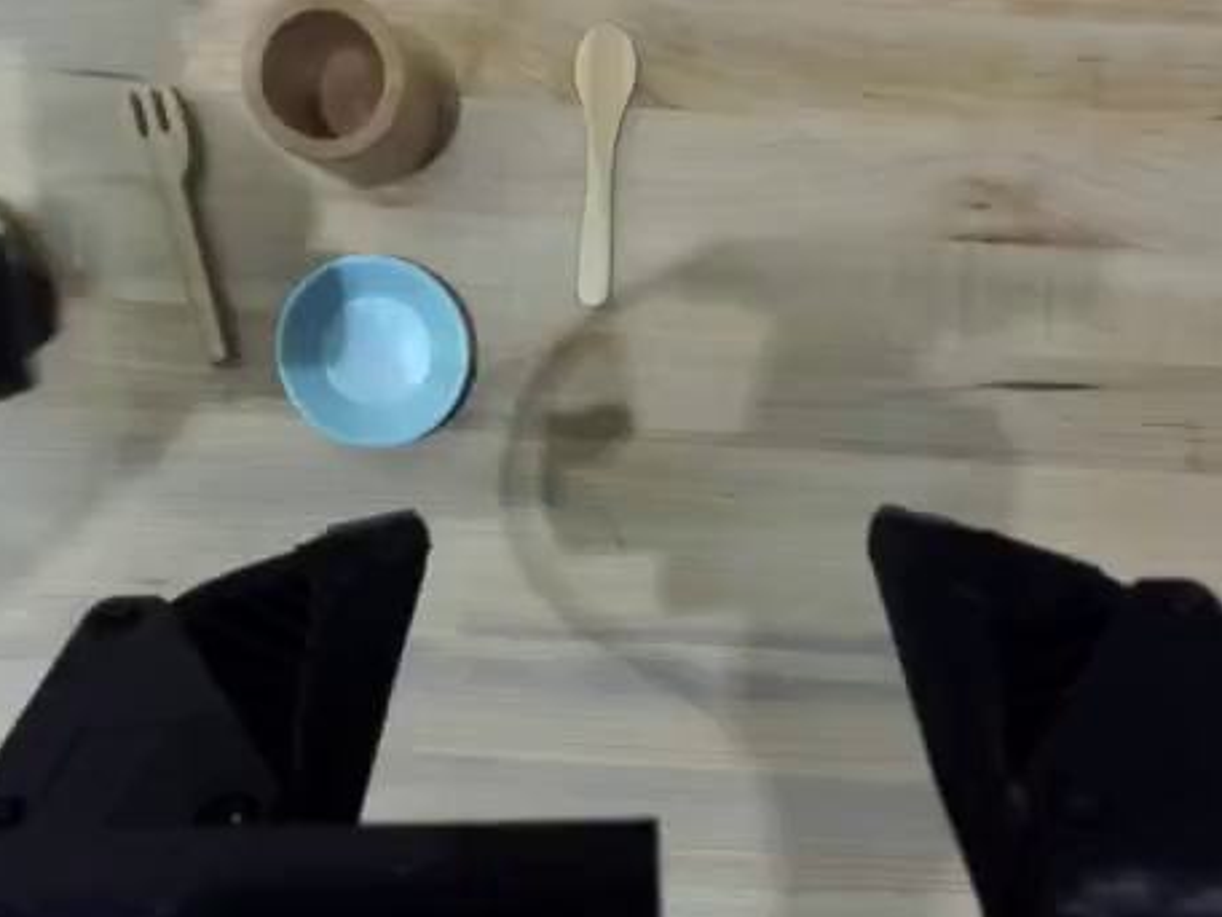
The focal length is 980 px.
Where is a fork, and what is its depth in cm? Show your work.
Pixel: (159, 132)
Edge pixels: (145, 87), (233, 349)
Size in pixels = sqrt((233 - 145)**2 + (349 - 87)**2) = 276 px
Real size ~ 11.0 cm
Depth = focal length * real size / size in pixels = 980 * 11.0 / 276 = 39.1 cm
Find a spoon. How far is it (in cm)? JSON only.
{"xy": [606, 63], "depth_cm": 39.4}
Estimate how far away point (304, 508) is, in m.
0.420
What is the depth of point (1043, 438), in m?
0.418
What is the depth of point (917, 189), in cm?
40.4
